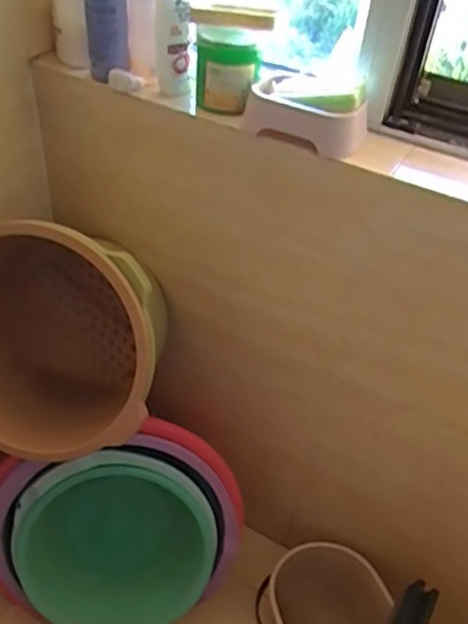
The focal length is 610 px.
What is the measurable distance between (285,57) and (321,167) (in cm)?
18.8

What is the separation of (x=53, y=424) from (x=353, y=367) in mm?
545

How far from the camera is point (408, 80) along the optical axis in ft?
2.871

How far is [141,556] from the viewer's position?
3.826ft

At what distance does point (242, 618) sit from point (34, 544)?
46.2 cm

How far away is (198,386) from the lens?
4.344 ft

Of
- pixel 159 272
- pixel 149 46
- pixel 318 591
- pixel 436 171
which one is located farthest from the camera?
pixel 318 591

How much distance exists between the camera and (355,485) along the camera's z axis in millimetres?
1178

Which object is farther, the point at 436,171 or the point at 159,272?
the point at 159,272

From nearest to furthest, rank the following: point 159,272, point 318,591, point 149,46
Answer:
point 149,46, point 159,272, point 318,591

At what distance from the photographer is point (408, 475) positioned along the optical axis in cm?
109.5

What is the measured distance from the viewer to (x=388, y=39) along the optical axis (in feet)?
2.749

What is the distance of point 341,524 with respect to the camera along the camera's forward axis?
4.091 feet

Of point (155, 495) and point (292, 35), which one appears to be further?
point (155, 495)

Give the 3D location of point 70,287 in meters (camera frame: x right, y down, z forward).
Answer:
(-0.309, -0.044, 1.161)

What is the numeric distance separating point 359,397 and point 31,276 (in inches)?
24.54

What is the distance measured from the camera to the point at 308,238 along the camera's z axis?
3.063ft

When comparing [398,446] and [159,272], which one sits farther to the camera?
[159,272]

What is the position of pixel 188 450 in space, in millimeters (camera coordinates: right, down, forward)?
(-87, 265, 1147)

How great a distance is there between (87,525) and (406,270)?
74.8 centimetres

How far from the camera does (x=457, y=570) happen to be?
1.085 m

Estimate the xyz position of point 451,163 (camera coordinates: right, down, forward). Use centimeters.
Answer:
(28.8, -19.5, 85.2)

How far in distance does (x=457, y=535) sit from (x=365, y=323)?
44.8 centimetres
